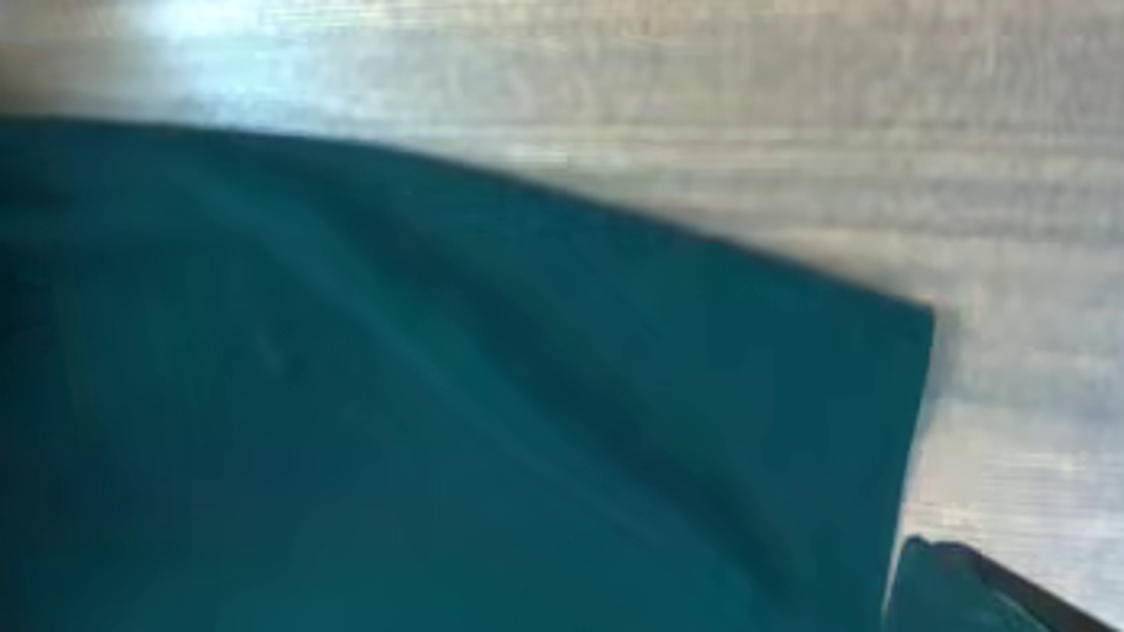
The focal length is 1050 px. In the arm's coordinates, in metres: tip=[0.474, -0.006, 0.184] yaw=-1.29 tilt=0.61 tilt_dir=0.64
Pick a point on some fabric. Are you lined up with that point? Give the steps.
Fabric: pixel (403, 452)
Spot straight below the gripper: (630, 431)
Offset right in the picture ≈ -0.064 m
Offset up in the picture ≈ -0.008 m
Picture right, in the arm's axes = (cos(yaw), sin(yaw)) = (cos(-1.29), sin(-1.29)) = (0.277, -0.961)
Picture up, in the arm's axes = (-sin(yaw), cos(yaw)) = (0.961, 0.277)
Move = offset right * picture right + offset up * picture up = -0.064 * (0.277, -0.961) + (-0.008) * (0.961, 0.277) = (-0.025, 0.059) m
Target = tip + move = (0.474, -0.006) + (-0.025, 0.059) = (0.449, 0.053) m
Length of the move = sqrt((-0.025)^2 + 0.059^2) = 0.064 m
Lined up (within 0.02 m)? 0.064 >= 0.02, so no
